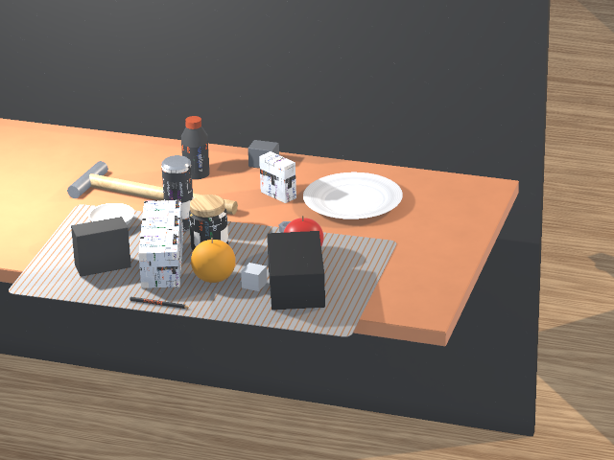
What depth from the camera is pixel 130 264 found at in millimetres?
3518

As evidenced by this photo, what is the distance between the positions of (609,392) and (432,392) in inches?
16.32

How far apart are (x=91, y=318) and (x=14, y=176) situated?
2.320 ft

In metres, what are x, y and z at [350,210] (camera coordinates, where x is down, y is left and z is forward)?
(-0.036, -0.080, 3.679)

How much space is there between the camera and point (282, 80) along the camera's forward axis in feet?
13.238

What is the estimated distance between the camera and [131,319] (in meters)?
4.442

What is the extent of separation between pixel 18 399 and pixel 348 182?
42.89 inches

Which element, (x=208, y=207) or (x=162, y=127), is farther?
(x=162, y=127)

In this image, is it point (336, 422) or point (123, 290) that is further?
point (336, 422)

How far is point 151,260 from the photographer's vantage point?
343.0 centimetres

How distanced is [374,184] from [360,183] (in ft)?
0.093

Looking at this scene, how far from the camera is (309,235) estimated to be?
347.0 cm

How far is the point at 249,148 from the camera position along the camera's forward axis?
383.0 centimetres

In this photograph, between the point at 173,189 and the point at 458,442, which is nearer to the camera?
the point at 173,189

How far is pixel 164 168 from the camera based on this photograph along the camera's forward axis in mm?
3571

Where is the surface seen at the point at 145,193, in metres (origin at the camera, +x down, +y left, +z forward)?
(-0.069, 0.302, 3.735)

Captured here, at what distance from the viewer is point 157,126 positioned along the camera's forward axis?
4179 mm
